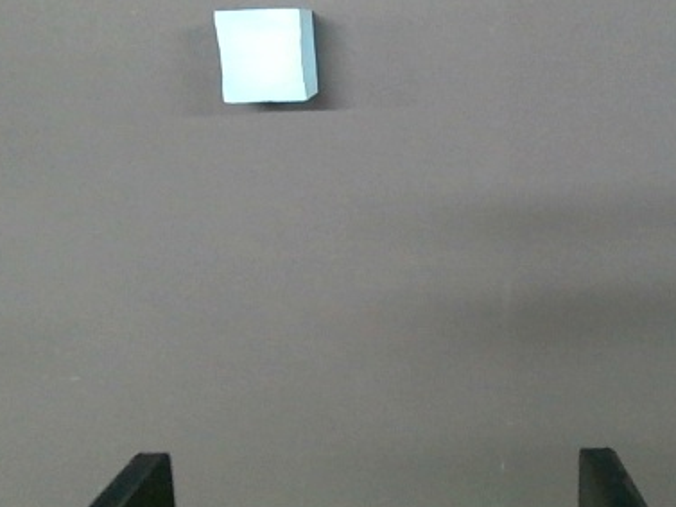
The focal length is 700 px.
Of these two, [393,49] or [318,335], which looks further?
[318,335]

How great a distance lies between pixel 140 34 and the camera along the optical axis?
1.790 ft

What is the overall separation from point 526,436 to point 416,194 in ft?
0.795

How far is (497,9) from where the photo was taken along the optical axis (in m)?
0.507

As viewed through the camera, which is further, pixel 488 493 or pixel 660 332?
pixel 488 493

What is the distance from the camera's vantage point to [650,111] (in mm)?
515

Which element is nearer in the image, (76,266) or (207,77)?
(207,77)

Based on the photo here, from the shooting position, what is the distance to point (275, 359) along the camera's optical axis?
616 millimetres

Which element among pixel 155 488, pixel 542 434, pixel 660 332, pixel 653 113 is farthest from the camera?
pixel 542 434

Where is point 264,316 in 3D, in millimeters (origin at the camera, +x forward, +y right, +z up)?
(604, -61, -53)

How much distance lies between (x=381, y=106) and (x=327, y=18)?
0.253 feet

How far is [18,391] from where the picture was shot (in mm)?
653

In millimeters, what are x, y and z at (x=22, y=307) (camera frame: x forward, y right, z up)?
(627, -266, -45)

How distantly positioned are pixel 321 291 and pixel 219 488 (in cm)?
21.9

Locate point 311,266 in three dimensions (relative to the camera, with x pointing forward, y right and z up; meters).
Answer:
(0.586, -0.021, -0.010)

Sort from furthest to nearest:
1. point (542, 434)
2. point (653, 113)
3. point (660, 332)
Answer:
point (542, 434)
point (660, 332)
point (653, 113)

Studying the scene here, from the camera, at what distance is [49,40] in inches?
21.84

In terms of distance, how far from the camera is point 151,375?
0.634 meters

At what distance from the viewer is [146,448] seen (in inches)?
25.88

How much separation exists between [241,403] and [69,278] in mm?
180

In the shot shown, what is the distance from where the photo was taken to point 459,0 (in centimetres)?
50.9

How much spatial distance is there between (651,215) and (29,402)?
56.3cm

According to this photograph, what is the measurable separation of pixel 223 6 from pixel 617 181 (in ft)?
1.101
